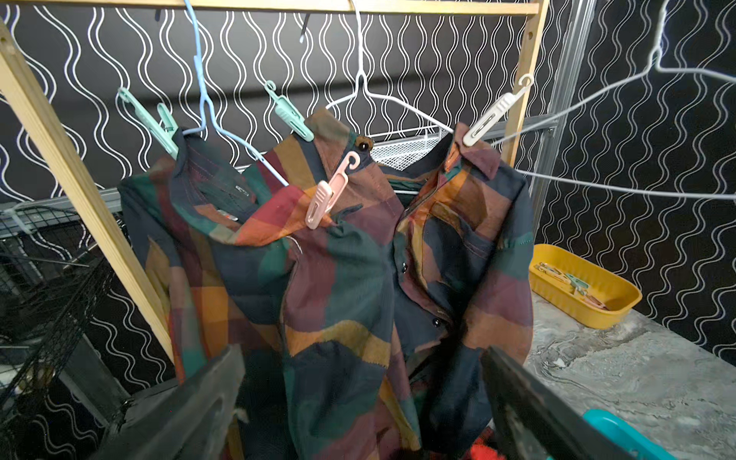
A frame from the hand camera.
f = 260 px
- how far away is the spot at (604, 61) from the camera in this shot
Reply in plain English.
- From the viewpoint of this photo, the spot at (604, 61) is 0.631 m away.
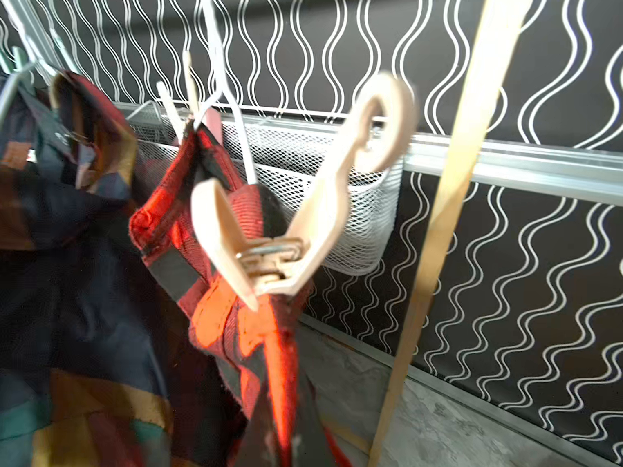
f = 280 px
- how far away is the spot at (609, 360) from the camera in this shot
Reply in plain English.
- From the viewpoint of this photo, the spot at (609, 360) is 0.368 m away.
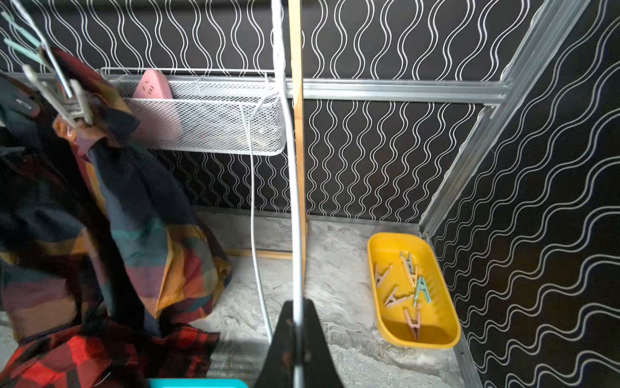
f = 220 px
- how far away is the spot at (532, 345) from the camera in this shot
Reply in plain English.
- From the viewpoint of this photo, the spot at (532, 345) is 0.356 m away.
